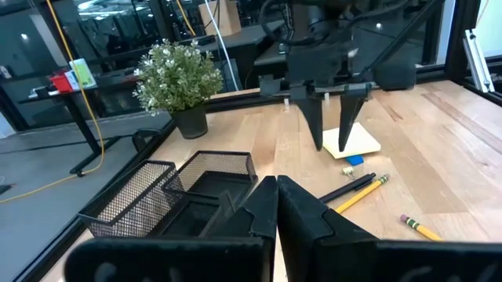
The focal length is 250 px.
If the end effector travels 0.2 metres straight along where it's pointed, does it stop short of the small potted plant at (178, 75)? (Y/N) Y
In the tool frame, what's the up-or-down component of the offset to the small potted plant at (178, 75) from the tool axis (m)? up 0.011 metres
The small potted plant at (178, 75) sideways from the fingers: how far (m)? left 0.159 metres
